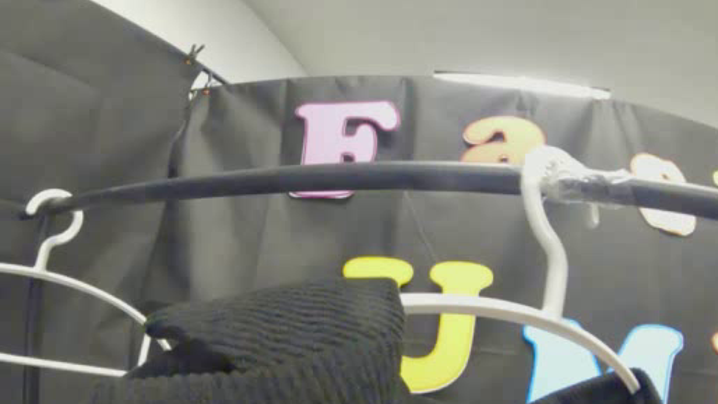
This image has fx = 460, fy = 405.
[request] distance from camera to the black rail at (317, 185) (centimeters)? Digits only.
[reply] 28.3
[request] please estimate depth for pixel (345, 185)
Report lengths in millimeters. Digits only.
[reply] 276
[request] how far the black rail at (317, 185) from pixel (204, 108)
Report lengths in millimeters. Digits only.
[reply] 1265
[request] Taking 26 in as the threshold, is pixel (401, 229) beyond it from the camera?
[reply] Yes
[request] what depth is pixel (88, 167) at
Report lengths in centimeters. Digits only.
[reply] 99.6
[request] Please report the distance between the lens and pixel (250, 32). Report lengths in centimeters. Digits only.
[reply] 237.7
